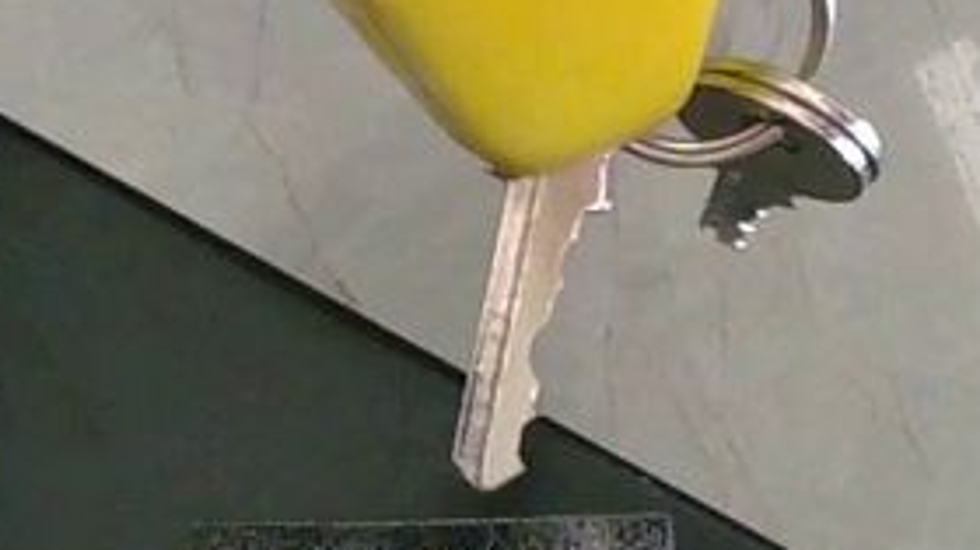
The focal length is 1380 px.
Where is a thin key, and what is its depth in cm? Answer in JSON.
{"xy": [547, 204], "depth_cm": 9.5}
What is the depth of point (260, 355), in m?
0.121
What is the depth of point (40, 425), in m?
0.119
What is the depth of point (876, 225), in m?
0.293
